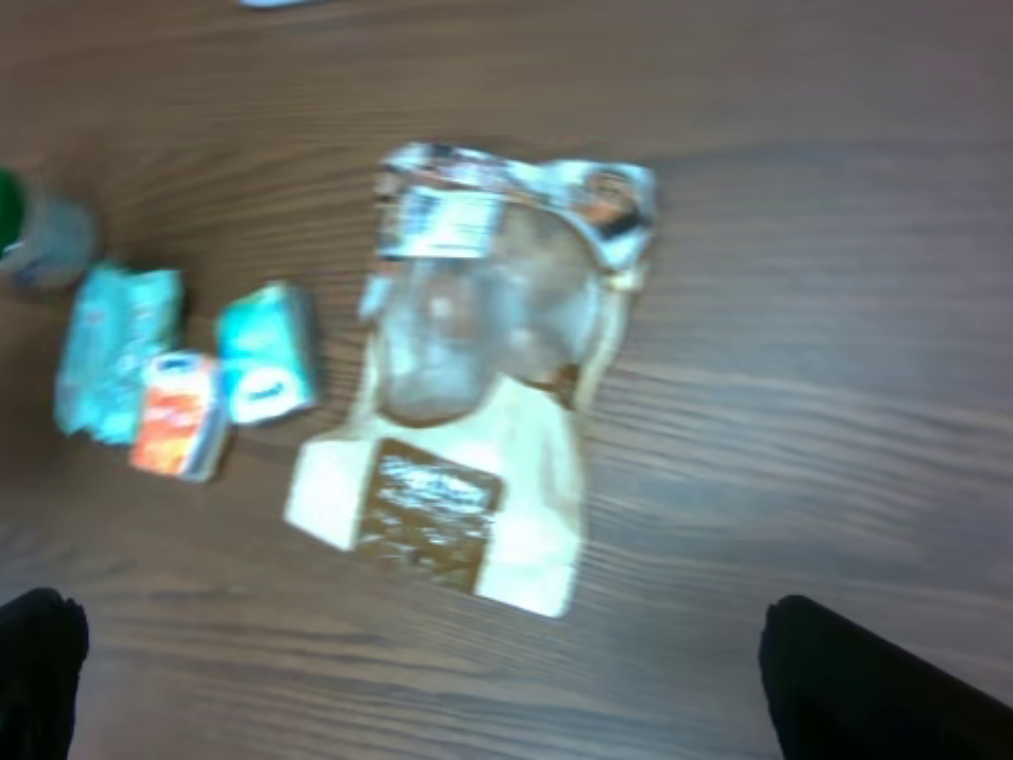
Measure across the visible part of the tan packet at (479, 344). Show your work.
Physical span ≈ 21.3 cm
Opposite edges: (422, 575), (524, 166)
Span in the image = sqrt((524 - 422)^2 + (575 - 166)^2) = 422 px
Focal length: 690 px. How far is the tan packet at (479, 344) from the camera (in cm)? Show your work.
Depth = focal length * physical span / span in the image = 690 * 21.3 / 422 = 34.8 cm
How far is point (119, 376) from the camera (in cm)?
43.9
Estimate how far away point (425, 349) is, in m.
0.366
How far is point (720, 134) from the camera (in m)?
0.343
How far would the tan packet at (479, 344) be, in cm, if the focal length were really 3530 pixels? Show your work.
Depth = focal length * physical span / span in the image = 3530 * 21.3 / 422 = 178.2 cm
